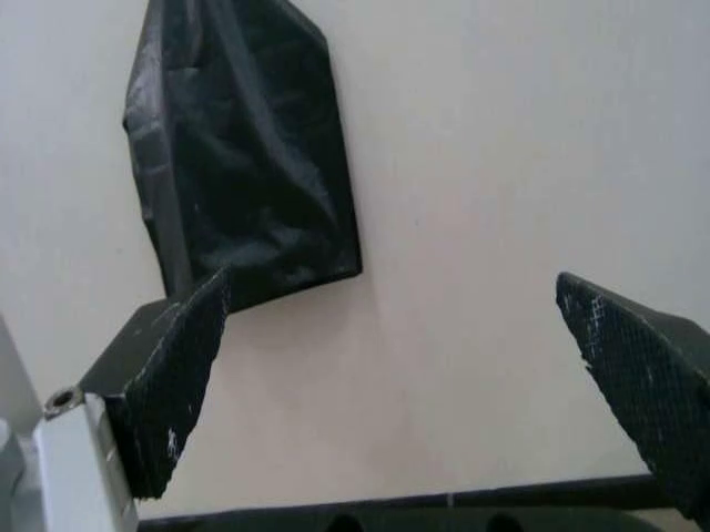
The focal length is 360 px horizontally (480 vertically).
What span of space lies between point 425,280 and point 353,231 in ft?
0.42

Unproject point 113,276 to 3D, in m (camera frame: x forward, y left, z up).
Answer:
(0.623, 0.413, -0.011)

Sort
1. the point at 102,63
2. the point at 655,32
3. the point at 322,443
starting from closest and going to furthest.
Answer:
the point at 655,32, the point at 102,63, the point at 322,443

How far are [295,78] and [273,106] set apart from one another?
40 millimetres

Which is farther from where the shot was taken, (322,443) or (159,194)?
(322,443)

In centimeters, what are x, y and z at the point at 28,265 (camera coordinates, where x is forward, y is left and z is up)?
(64.1, 58.1, 0.4)

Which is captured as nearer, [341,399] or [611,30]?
[611,30]

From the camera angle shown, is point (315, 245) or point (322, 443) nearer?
point (315, 245)

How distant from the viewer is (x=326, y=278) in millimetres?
519

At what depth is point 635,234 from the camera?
0.48 metres

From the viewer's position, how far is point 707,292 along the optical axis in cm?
48.8

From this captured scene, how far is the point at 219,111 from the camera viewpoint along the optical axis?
1.526ft

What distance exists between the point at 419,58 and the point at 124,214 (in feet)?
1.63

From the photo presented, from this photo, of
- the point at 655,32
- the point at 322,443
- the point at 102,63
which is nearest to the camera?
the point at 655,32

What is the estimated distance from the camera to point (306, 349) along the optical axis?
0.61m

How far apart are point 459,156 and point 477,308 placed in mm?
173

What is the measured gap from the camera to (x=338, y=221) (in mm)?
503

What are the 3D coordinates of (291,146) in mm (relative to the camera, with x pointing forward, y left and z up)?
(479, 80, 121)

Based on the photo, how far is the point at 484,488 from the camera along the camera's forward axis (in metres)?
0.62

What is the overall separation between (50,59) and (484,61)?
0.63m

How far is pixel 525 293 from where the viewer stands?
526 millimetres

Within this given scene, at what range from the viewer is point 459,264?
0.53m

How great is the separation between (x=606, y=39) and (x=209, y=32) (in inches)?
19.14
